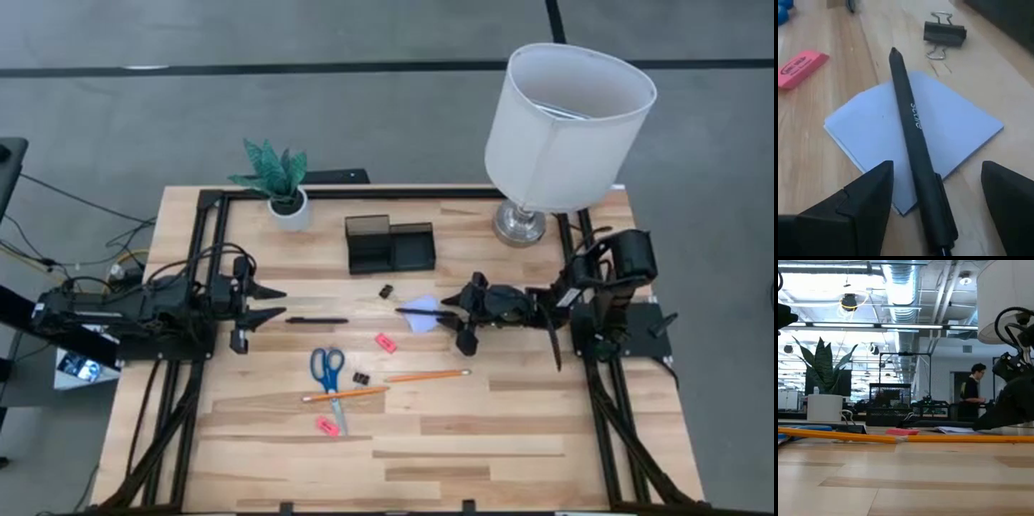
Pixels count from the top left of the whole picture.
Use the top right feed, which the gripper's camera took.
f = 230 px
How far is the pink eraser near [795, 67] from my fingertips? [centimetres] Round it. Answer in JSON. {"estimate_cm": 14}
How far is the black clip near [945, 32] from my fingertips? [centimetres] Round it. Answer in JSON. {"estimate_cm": 12}
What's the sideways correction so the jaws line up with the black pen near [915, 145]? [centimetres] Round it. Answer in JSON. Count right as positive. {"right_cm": -1}
